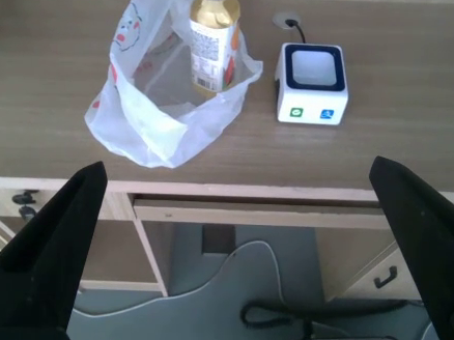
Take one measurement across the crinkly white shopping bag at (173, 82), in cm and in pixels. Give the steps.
Actual size ≈ 18.9 cm
Edge pixels: (110, 49), (236, 115)
Size in the image = √((236 - 110)² + (115 - 49)²) = 142 px
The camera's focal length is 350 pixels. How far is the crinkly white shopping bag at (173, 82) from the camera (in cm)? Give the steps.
Distance = focal length · actual size / size in the image = 350 · 18.9 / 142 = 46.6 cm
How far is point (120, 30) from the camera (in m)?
0.442
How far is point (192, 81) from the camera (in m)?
0.561
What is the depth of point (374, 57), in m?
0.613
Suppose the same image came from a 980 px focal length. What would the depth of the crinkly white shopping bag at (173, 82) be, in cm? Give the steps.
Distance = focal length · actual size / size in the image = 980 · 18.9 / 142 = 130.4 cm
